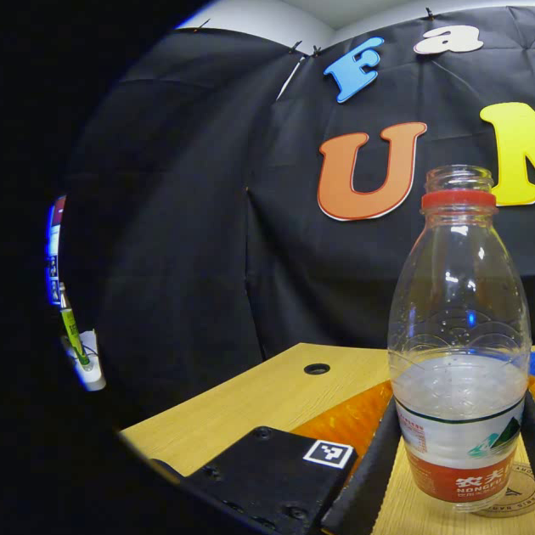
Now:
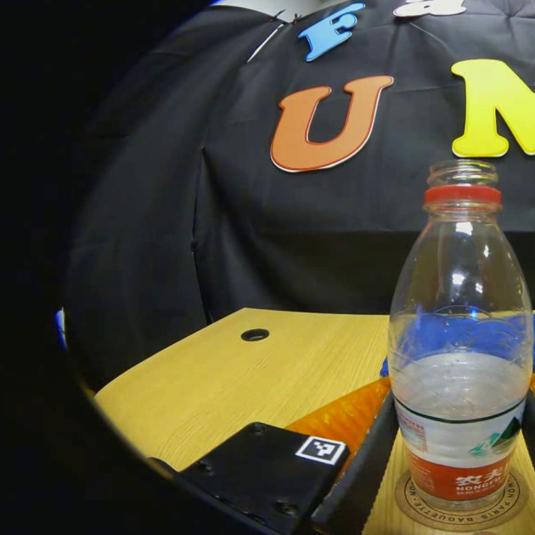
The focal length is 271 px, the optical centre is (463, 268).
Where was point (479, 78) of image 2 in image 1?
[507, 124]
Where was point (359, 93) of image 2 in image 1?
[396, 141]
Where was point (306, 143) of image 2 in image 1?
[352, 192]
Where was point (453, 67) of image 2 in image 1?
[482, 113]
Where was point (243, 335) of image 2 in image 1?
[304, 369]
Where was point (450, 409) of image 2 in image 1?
moved
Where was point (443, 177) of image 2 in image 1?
moved
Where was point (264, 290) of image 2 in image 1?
[321, 331]
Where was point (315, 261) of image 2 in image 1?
[369, 302]
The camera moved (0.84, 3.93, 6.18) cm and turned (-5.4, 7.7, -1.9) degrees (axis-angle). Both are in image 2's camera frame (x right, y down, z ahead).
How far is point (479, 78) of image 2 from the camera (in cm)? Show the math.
In image 1: (507, 124)
Lens distortion: too large to triangulate
Depth ≈ 43.2 cm
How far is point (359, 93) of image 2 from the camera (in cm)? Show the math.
In image 1: (396, 141)
Lens distortion: too large to triangulate
Depth ≈ 45.1 cm
